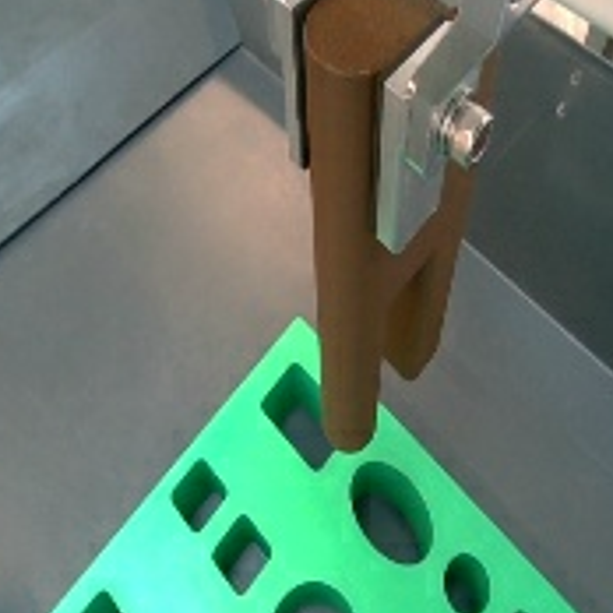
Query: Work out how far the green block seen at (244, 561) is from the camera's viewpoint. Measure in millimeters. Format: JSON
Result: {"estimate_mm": 369}
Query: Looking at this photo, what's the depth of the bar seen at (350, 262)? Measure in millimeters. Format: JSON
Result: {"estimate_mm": 150}
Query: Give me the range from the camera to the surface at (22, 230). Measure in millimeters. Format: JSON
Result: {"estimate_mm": 494}
